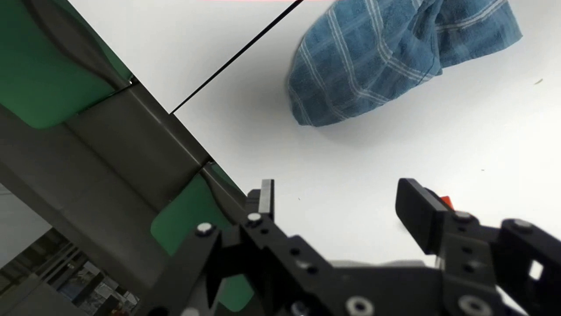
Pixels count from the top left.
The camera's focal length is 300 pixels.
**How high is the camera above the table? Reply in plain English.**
The camera is at 506 mm.

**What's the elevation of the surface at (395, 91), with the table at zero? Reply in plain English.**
It's 50 mm up.

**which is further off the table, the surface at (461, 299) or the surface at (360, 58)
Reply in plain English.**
It's the surface at (461, 299).

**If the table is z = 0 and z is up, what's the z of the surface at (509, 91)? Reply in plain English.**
It's 0 mm up.

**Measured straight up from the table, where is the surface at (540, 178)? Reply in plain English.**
Its height is 0 mm.

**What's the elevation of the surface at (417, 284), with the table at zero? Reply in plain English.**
It's 449 mm up.

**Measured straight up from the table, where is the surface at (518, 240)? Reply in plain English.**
Its height is 414 mm.

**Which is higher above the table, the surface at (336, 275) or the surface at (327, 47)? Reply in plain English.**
It's the surface at (336, 275).

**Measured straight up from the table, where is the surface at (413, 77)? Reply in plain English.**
It's 52 mm up.

